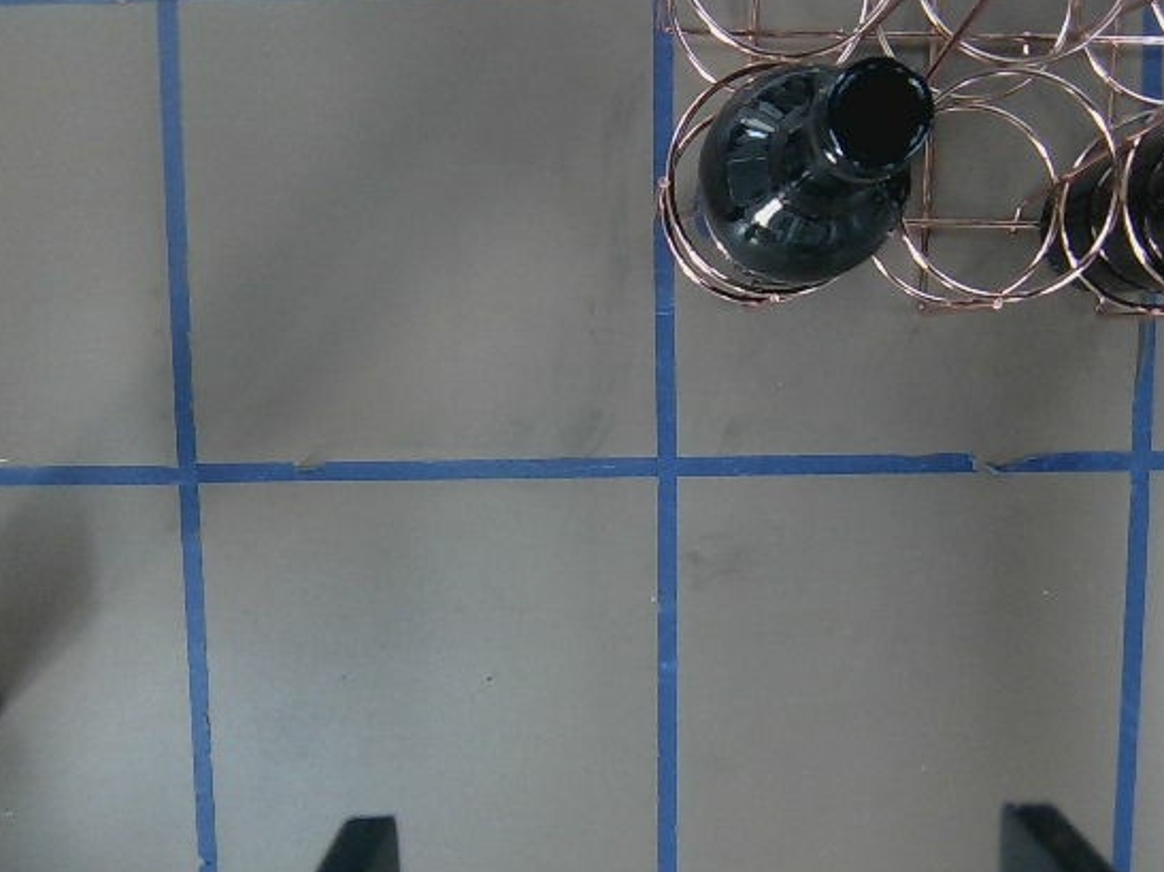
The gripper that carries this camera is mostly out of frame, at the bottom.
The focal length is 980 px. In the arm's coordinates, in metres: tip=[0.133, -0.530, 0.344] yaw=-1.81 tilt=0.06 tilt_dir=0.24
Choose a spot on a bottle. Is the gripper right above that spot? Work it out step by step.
Bottle: at (850, 122)
Where the gripper would land: (663, 553)
Offset right in the picture ≈ 0.043 m
Offset up in the picture ≈ 0.137 m
Picture right, in the arm's axes = (cos(yaw), sin(yaw)) = (cos(-1.81), sin(-1.81)) = (-0.237, -0.972)
Picture up, in the arm's axes = (-sin(yaw), cos(yaw)) = (0.972, -0.237)
Move = offset right × picture right + offset up × picture up = 0.043 × (-0.237, -0.972) + 0.137 × (0.972, -0.237) = (0.123, -0.074) m
New position = tip + move = (0.133, -0.530) + (0.123, -0.074) = (0.256, -0.604) m
Distance to move = √(0.123² + (-0.074)²) = 0.144 m
Lined up (within 0.02 m)? 0.144 ≥ 0.02, so no
